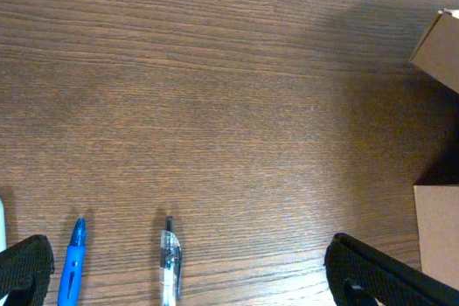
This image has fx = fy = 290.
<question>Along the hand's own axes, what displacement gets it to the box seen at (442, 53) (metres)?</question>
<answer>Right: 0.183 meters; up: 0.044 meters; forward: 0.146 meters.</answer>
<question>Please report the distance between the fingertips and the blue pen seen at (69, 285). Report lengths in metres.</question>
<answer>0.117 meters.</answer>
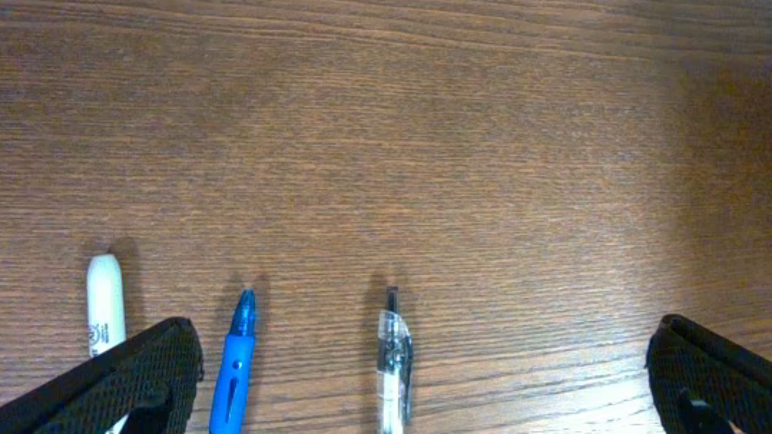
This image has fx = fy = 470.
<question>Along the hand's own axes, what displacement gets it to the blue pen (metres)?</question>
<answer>Left: 0.073 meters; down: 0.073 meters; forward: 0.049 meters.</answer>
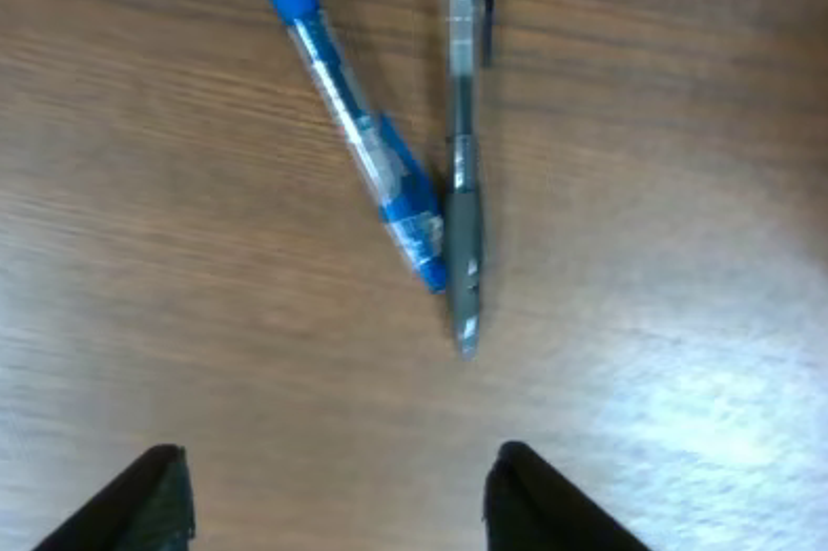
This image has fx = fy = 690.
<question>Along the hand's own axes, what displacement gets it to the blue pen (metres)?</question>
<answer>Right: 0.015 meters; up: 0.001 meters; forward: 0.111 meters.</answer>
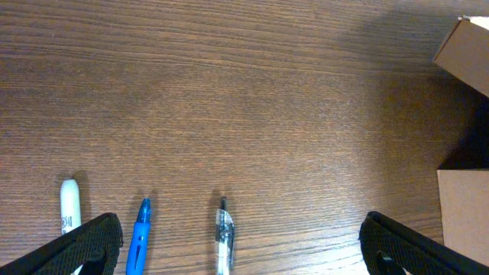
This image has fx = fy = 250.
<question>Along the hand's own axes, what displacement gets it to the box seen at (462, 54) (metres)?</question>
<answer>Right: 0.182 meters; up: 0.045 meters; forward: 0.144 meters.</answer>
